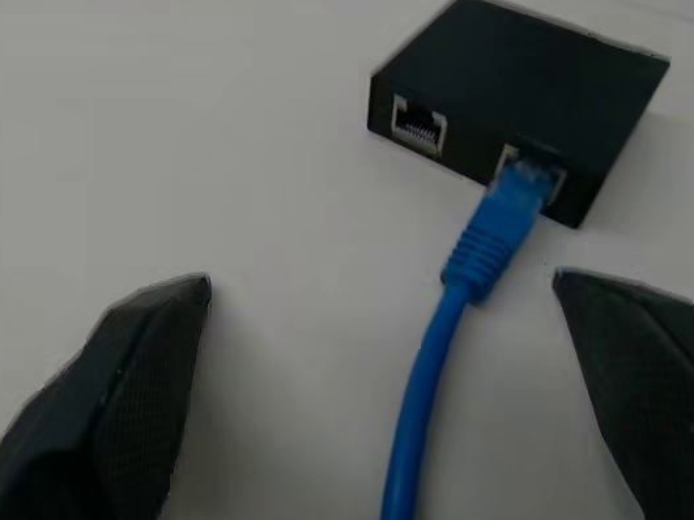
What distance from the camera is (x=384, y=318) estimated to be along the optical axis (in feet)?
0.36

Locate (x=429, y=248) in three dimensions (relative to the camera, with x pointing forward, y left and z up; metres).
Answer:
(0.122, -0.019, 0.003)

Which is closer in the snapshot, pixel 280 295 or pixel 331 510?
pixel 331 510

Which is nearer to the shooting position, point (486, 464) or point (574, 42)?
point (486, 464)

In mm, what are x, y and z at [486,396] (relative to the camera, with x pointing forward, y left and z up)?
(101, -27, -26)

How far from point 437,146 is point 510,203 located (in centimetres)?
2.7

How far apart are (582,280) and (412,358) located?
35 mm

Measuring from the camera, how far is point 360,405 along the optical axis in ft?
0.33

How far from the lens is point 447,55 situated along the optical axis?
5.13 inches

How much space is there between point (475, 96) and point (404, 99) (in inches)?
0.66

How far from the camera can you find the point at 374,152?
141mm

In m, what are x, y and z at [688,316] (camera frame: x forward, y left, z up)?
(0.073, -0.047, -0.008)

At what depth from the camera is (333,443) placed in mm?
95

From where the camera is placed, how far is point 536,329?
0.359 feet

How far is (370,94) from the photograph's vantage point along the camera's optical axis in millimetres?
133

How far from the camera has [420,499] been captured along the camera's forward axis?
0.296ft

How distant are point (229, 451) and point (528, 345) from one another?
62 mm

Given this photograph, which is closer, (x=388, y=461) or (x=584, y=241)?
(x=388, y=461)

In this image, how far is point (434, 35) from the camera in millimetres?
134

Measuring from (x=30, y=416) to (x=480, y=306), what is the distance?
85 mm

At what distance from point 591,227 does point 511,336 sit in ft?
0.13
